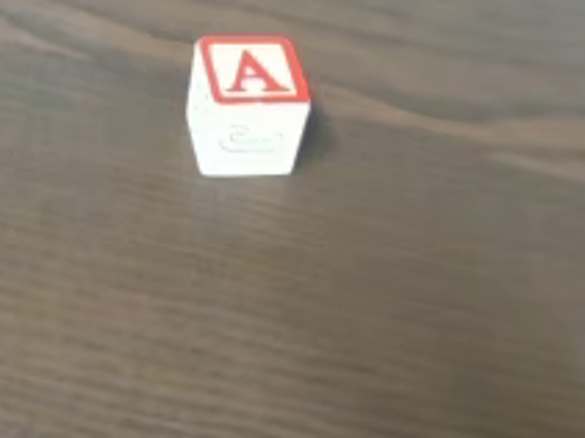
[INFO] the surface at (212, 76) camera distance: 262mm.
[INFO] estimated depth of the surface at (383, 98): 319mm.
[INFO] distance from camera to the surface at (508, 403): 247mm.
